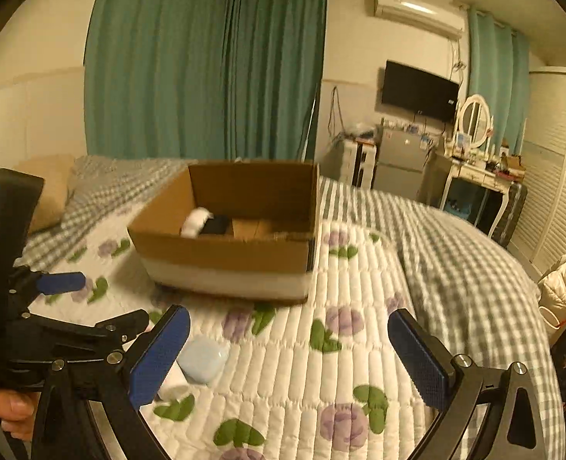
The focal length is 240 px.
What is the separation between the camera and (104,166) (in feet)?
2.221

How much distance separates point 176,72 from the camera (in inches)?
49.96

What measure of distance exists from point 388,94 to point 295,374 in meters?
2.199

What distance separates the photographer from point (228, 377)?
0.205m

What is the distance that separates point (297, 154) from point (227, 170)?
198.6cm

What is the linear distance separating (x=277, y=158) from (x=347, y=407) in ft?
7.565

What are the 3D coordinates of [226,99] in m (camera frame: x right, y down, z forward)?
(-0.560, -1.287, 2.057)

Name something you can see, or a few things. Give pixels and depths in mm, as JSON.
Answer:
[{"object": "pale blue rounded case", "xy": [203, 359], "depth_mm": 216}, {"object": "green checked cover", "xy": [464, 258], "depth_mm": 286}, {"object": "open cardboard box", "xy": [228, 254], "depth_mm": 230}, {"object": "quilt", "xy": [329, 366], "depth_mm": 200}]

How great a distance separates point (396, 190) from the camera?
177.5 cm

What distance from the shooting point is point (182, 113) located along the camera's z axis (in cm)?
149.5

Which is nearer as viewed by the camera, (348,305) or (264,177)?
(348,305)

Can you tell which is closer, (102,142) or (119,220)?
(119,220)

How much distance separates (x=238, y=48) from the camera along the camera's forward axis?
1.807 meters

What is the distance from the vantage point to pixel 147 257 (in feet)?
0.829

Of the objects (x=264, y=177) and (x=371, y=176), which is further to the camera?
(x=371, y=176)

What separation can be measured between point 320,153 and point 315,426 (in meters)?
2.221

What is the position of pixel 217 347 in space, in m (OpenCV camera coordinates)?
(-0.072, 0.125, 0.227)

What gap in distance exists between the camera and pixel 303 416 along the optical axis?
0.527 ft
